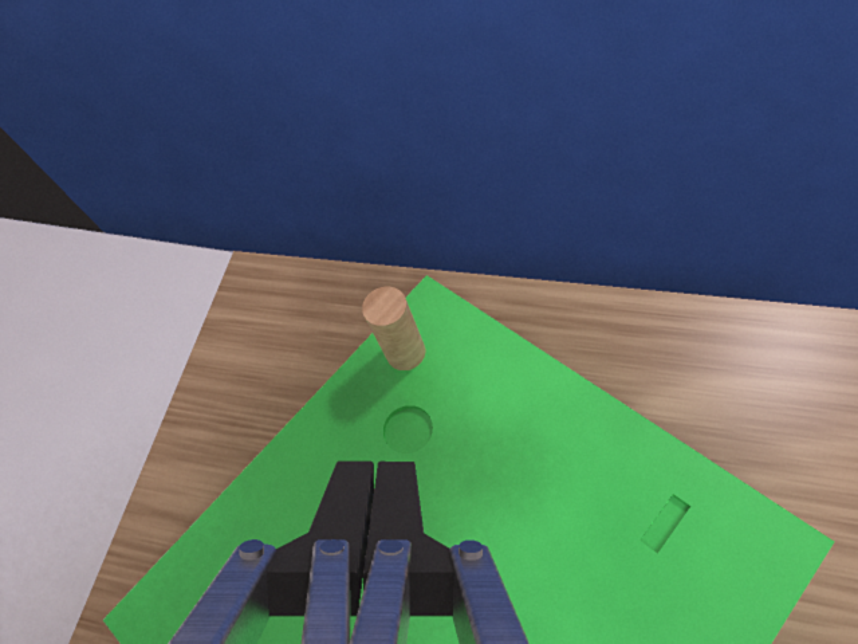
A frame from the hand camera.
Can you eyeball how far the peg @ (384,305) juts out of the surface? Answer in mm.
42
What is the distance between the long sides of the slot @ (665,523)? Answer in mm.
7
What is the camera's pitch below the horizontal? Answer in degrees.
59
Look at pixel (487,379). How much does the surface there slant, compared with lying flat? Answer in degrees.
0
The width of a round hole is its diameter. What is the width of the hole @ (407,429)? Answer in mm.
22
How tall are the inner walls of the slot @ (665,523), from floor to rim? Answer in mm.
3
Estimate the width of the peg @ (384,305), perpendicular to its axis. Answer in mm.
18
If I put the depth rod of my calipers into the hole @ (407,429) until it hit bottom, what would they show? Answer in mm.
3
